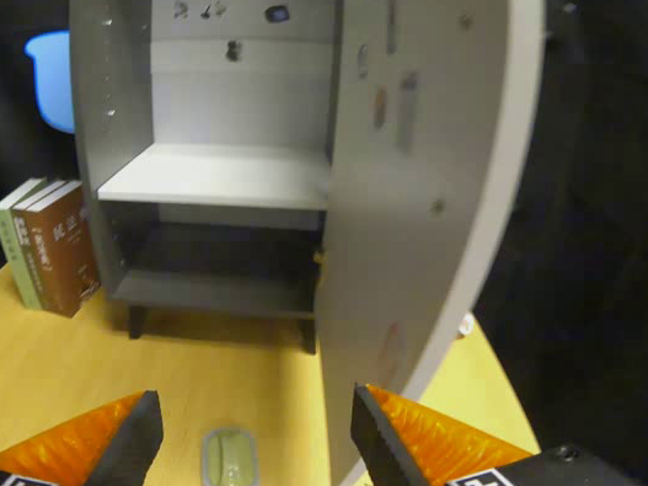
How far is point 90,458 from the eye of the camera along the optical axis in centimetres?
7.6

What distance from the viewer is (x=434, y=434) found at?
0.325 ft

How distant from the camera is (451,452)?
0.089 metres

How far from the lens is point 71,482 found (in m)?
0.063

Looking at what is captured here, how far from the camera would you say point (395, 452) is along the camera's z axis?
0.304 ft
